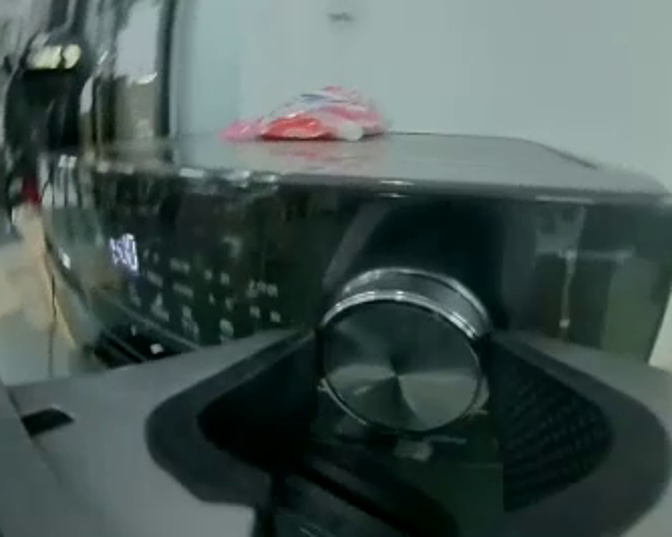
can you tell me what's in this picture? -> a close wrist-camera view of a glossy black appliance with a round metallic knob between the dark gripper fingers, and a crumpled red and white packet on top.
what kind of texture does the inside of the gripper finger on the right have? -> it has a dark, bumpy grid-like texture.
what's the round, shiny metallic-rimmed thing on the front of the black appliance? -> a control knob
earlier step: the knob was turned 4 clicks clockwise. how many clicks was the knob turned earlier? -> 4 clicks
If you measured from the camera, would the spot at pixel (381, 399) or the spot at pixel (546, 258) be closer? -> spot at pixel (546, 258)
